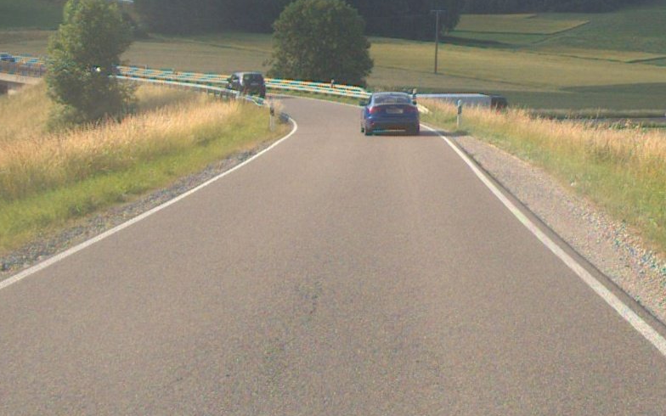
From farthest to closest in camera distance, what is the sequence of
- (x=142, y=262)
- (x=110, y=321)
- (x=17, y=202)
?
(x=17, y=202) > (x=142, y=262) > (x=110, y=321)

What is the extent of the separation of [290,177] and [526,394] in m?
19.0

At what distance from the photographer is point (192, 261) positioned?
1318cm

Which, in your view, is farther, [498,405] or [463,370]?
[463,370]

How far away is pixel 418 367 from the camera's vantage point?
796cm

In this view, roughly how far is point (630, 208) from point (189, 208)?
20.1 feet

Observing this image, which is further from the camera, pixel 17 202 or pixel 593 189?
pixel 593 189

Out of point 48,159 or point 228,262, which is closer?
point 228,262

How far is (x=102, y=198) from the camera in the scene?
20.1 metres

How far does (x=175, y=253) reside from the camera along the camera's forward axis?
13.9 metres

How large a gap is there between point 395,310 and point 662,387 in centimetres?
311

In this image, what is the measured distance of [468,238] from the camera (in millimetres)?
15338

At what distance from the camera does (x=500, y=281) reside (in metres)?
11.8

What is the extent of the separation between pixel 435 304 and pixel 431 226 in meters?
6.17

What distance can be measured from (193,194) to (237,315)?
12351 millimetres

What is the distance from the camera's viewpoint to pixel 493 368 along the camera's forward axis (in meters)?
8.06

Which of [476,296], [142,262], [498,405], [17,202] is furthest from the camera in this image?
[17,202]

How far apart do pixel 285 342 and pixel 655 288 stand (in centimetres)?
430

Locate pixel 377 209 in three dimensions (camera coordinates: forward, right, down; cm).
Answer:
(1896, 62, 2)

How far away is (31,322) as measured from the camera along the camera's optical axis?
9689 millimetres

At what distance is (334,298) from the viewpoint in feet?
35.0

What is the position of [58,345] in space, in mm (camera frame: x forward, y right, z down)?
(8674, -1687, 801)

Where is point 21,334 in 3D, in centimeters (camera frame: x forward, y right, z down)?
(918, -202, 78)
